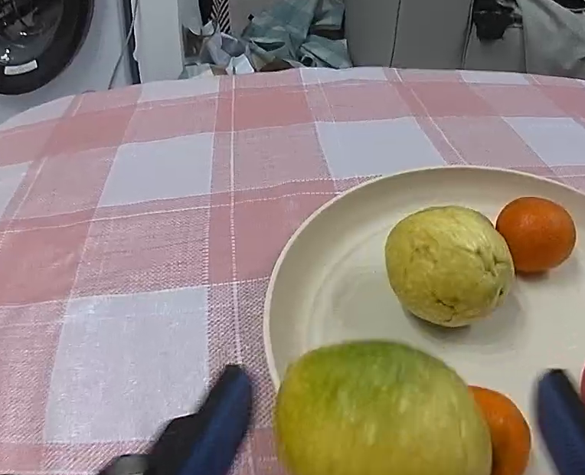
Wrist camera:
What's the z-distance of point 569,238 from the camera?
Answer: It's roughly 18.6 centimetres from the lens.
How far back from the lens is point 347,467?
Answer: 9.0 centimetres.
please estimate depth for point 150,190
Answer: That's 28.0 centimetres.
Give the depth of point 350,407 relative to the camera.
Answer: It's roughly 9.7 centimetres from the lens.
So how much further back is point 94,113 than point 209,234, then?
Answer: Point 94,113 is 12.8 centimetres farther back.
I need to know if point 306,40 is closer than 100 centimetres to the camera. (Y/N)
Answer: N
